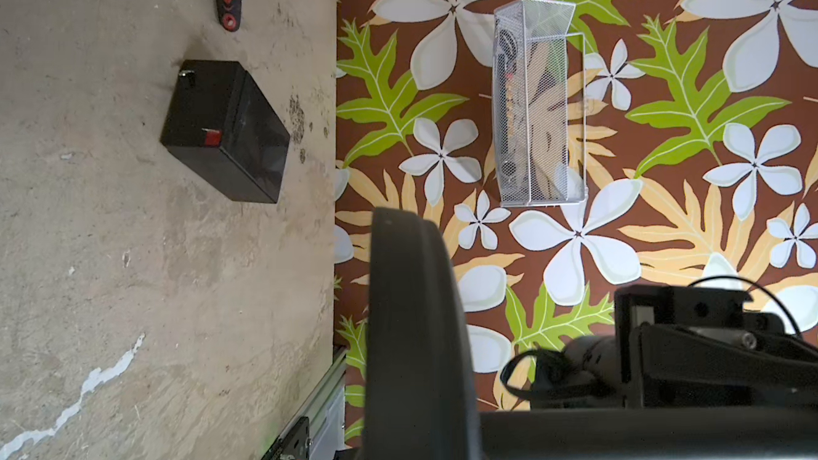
Let's figure out how wide the black box at (x=226, y=135) is. Answer: around 11 centimetres
